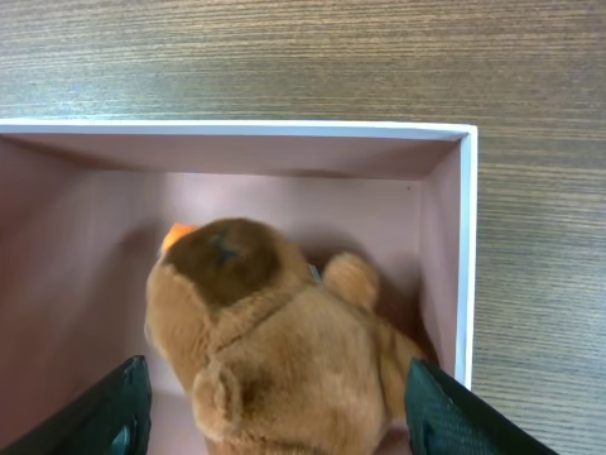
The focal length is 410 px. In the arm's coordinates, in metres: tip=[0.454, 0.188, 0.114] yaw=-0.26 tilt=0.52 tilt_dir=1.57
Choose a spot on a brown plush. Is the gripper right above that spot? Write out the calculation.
Brown plush: at (280, 349)
Going straight down, the gripper lands at: (296, 347)
Offset right in the picture: about -0.004 m
Offset up in the picture: about 0.000 m
Picture right, in the arm's axes = (cos(yaw), sin(yaw)) = (cos(-0.26), sin(-0.26)) = (0.966, -0.257)
Picture up, in the arm's axes = (-sin(yaw), cos(yaw)) = (0.257, 0.966)
Move = offset right * picture right + offset up * picture up = -0.004 * (0.966, -0.257) + 0.000 * (0.257, 0.966) = (-0.004, 0.001) m
New position = tip + move = (0.454, 0.188) + (-0.004, 0.001) = (0.450, 0.189) m
Length of the move = sqrt((-0.004)^2 + 0.001^2) = 0.004 m
Lined up (within 0.02 m)? 0.004 < 0.02, so yes
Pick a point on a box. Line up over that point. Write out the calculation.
Box: at (67, 194)
Going straight down, the gripper lands at: (296, 347)
Offset right in the picture: about -0.132 m
Offset up in the picture: about 0.060 m
Picture right, in the arm's axes = (cos(yaw), sin(yaw)) = (cos(-0.26), sin(-0.26)) = (0.966, -0.257)
Picture up, in the arm's axes = (-sin(yaw), cos(yaw)) = (0.257, 0.966)
Move = offset right * picture right + offset up * picture up = -0.132 * (0.966, -0.257) + 0.060 * (0.257, 0.966) = (-0.112, 0.092) m
New position = tip + move = (0.454, 0.188) + (-0.112, 0.092) = (0.342, 0.280) m
Length of the move = sqrt((-0.112)^2 + 0.092^2) = 0.145 m
Lined up to begin with (within 0.02 m)? 0.145 >= 0.02, so no
